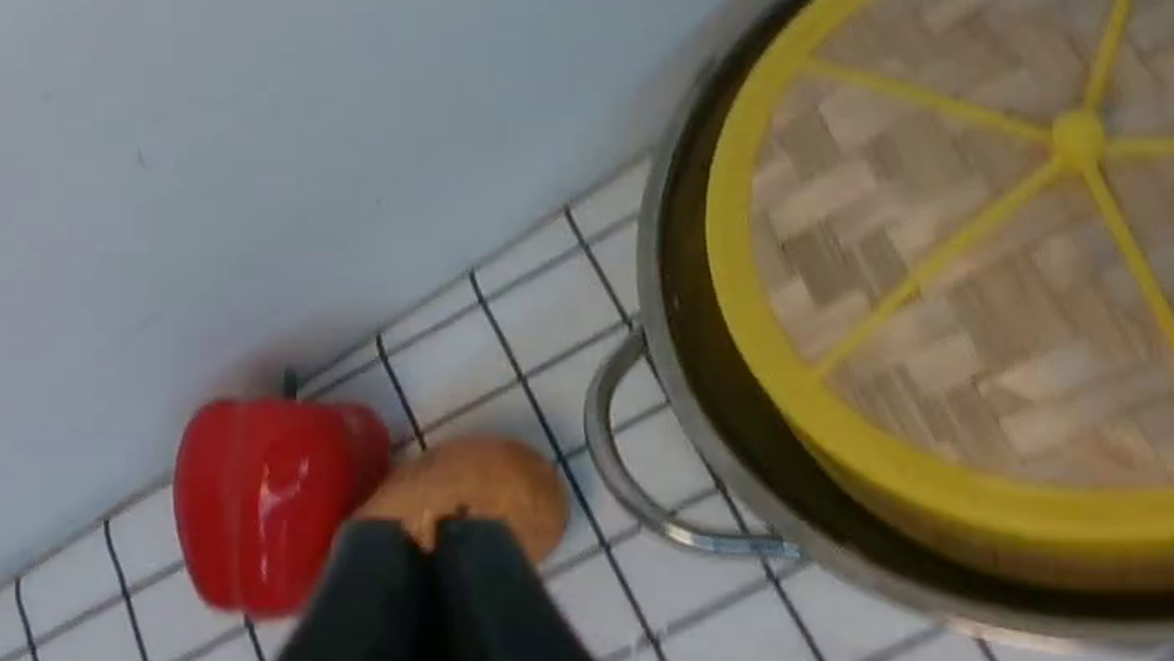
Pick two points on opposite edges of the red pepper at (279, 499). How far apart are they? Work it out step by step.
True size ≈ 8.5 cm
Opposite edges: (267, 619), (290, 396)
Size in the image = √((290 − 267)² + (619 − 396)²) = 224 px
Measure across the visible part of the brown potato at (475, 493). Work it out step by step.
True size ≈ 6.5 cm
Opposite edges: (385, 481), (567, 506)
Size in the image = √((567 − 385)² + (506 − 481)²) = 184 px
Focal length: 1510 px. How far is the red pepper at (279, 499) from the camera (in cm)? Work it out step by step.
Distance = focal length × true size ÷ size in the image = 1510 × 8.5 ÷ 224 = 57.3 cm
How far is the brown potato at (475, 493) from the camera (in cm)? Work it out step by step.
Distance = focal length × true size ÷ size in the image = 1510 × 6.5 ÷ 184 = 53.3 cm
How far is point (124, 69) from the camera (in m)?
0.450
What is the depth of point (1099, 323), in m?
0.410
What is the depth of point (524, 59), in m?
0.522
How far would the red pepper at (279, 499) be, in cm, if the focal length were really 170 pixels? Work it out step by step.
Distance = focal length × true size ÷ size in the image = 170 × 8.5 ÷ 224 = 6.5 cm
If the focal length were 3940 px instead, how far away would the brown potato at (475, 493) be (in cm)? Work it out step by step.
Distance = focal length × true size ÷ size in the image = 3940 × 6.5 ÷ 184 = 139.2 cm
